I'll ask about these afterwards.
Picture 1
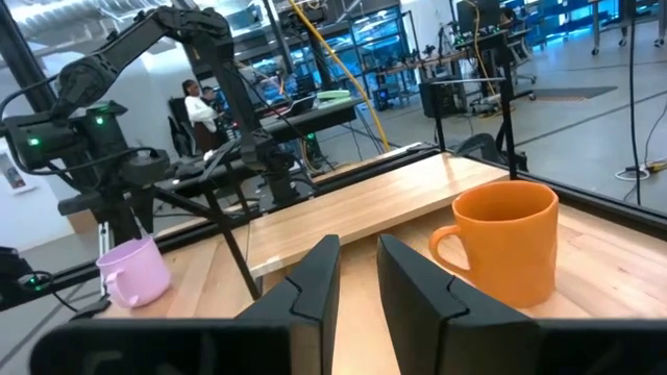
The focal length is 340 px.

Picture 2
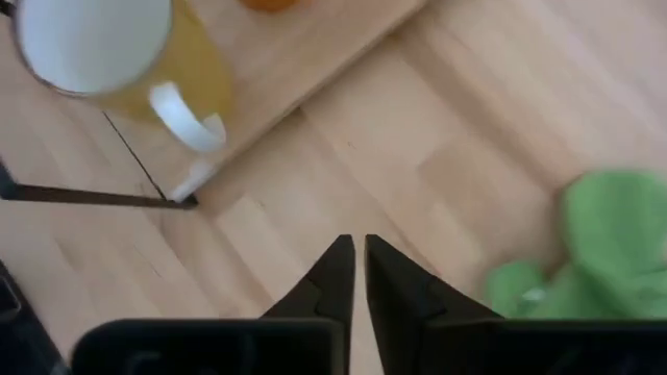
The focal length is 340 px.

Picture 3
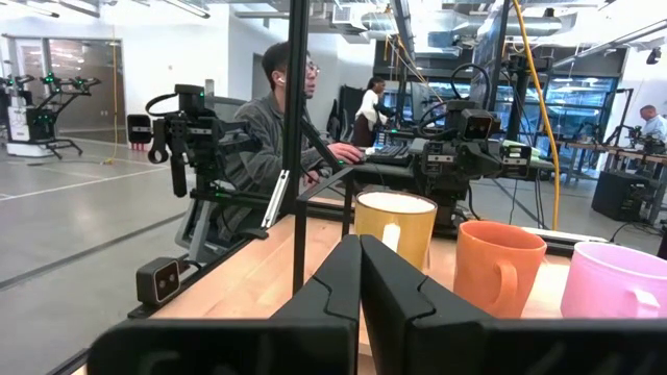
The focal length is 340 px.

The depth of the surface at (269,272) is 536 millimeters.
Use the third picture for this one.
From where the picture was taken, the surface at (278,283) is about 505 millimeters away.
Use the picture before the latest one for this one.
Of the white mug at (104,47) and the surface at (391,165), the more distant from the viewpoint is the surface at (391,165).
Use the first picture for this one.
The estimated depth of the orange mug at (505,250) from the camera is 290 millimeters.
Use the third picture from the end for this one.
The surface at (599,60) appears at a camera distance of 4662 millimeters.
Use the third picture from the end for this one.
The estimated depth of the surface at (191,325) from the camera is 35 millimeters.
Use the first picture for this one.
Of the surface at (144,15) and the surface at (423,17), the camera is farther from the surface at (423,17).
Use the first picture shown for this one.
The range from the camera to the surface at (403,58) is 4309 millimeters.
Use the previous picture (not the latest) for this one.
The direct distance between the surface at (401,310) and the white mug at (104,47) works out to 211 millimeters.
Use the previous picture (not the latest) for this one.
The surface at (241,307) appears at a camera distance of 318 millimeters.
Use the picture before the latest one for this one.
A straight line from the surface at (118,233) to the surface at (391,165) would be 285 millimeters long.
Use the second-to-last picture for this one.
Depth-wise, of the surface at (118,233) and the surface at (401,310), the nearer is the surface at (401,310).
